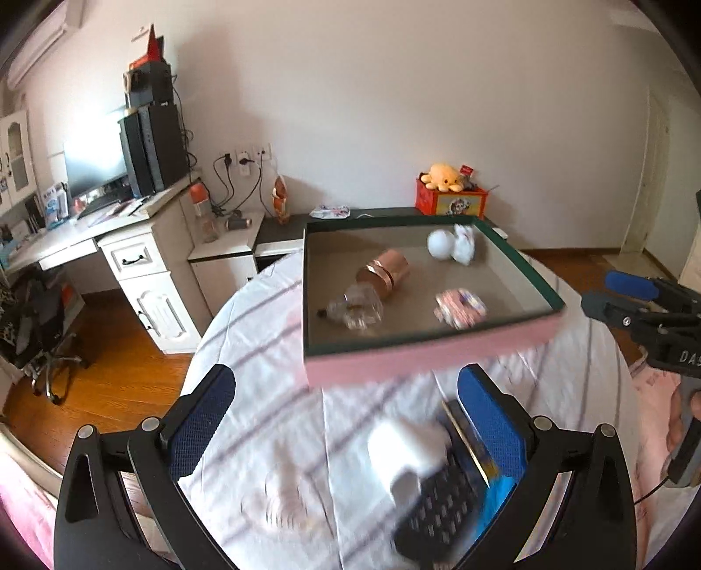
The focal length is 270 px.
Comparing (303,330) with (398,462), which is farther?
(303,330)

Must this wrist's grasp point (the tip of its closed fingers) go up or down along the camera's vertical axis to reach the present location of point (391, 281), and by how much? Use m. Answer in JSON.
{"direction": "up", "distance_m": 0.042}

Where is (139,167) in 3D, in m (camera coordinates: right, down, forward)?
(-0.802, -0.473, 0.756)

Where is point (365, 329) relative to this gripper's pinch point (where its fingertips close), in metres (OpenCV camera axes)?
(0.023, 0.009, 0.154)

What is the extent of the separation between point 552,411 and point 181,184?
4.251 ft

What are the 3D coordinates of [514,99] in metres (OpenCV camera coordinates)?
(0.968, -1.068, 1.017)

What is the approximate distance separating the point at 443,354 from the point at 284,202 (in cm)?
112.4

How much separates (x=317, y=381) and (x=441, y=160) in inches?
54.07

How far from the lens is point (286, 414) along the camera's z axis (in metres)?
0.21

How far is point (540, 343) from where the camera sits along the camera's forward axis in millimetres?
249

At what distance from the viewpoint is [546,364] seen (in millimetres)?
230

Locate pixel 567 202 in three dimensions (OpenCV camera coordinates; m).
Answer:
(1.688, -0.648, 1.438)

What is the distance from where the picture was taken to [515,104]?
3.388ft

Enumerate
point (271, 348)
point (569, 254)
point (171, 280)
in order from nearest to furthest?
point (271, 348) → point (171, 280) → point (569, 254)

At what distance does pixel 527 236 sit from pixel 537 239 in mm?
134

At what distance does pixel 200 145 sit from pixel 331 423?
4.421 ft

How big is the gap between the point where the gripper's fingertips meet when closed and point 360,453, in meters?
0.11

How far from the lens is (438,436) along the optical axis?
16.3 cm

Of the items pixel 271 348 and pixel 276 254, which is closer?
pixel 271 348

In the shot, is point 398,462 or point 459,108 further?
point 459,108

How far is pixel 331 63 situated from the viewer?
2.958 ft

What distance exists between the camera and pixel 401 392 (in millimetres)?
229

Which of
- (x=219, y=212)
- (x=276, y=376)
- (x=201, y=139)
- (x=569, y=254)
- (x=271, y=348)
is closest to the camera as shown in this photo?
(x=276, y=376)

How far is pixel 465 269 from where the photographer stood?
14.58 inches

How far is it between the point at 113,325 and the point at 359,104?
1.93 m

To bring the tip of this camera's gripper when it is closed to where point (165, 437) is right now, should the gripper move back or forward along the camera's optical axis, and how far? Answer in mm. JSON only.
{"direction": "back", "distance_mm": 74}

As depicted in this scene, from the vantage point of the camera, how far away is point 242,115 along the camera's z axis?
1.00 metres
